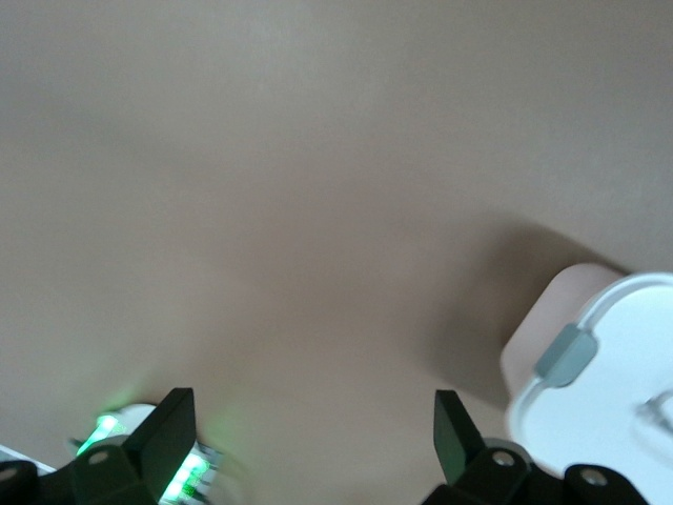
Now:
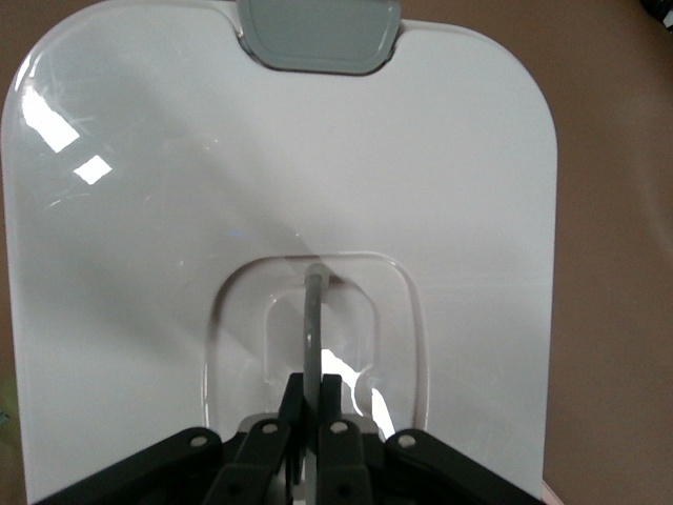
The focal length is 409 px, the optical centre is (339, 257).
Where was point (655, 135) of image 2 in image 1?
out of view
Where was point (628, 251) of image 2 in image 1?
out of view
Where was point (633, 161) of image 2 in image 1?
out of view
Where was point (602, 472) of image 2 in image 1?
out of view
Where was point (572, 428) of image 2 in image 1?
out of view
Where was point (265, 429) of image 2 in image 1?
on the gripper
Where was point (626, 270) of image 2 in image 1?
out of view
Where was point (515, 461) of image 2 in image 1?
out of view
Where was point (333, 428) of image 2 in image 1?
on the gripper
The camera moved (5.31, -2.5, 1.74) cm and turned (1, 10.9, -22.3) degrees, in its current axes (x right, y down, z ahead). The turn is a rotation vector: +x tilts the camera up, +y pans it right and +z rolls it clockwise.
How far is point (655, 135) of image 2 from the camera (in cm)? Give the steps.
Match in image 1: out of view, so can't triangulate
Estimated depth ≈ 47.5 cm
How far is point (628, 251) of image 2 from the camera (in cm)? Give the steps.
Match in image 1: out of view, so can't triangulate
Estimated depth ≈ 51.2 cm
